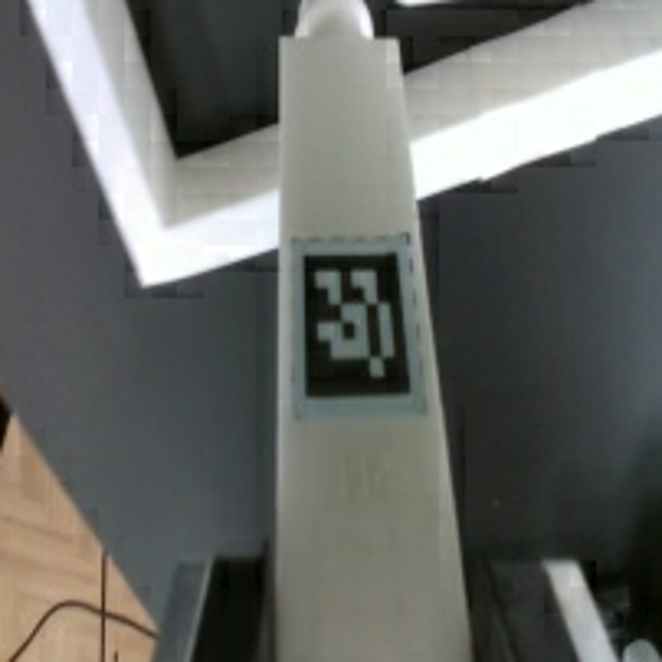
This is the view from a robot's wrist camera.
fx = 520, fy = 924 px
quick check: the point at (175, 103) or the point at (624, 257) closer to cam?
the point at (175, 103)
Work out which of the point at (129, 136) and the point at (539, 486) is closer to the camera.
the point at (129, 136)
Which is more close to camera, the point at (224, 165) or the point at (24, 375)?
the point at (224, 165)
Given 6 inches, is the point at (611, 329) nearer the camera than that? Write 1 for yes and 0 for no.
0
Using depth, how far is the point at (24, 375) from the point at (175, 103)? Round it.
approx. 7 inches
